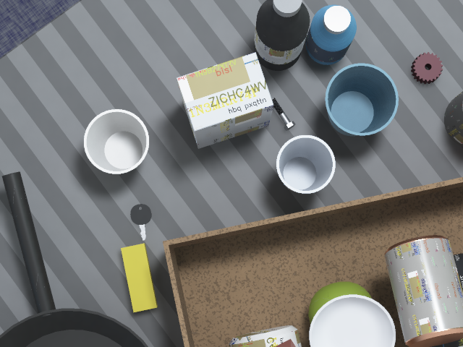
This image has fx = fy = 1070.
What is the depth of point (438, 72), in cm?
131.1
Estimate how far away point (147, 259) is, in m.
1.289
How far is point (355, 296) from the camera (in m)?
1.192
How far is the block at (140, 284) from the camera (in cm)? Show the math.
True size ≈ 7.7 cm
Edges: (133, 246), (145, 309)
Size in the image = sqrt((145 - 133)^2 + (309 - 246)^2) = 64 px
Depth = focal length * true size / size in the image = 1070 * 7.7 / 64 = 128.7 cm
